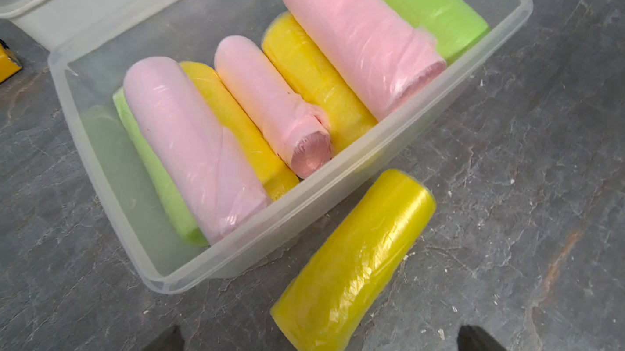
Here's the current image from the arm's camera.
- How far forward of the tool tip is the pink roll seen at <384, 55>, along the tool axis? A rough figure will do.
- To be level with the pink roll seen at <384, 55>, the gripper must still advance 5 in.
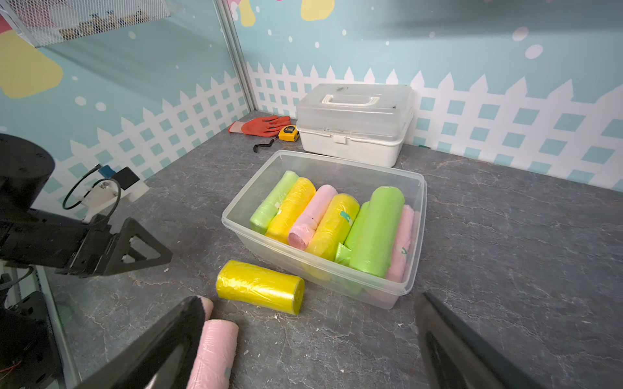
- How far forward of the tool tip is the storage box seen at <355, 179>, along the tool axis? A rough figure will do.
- To be level with the storage box seen at <355, 179>, the gripper must still advance 13 in.
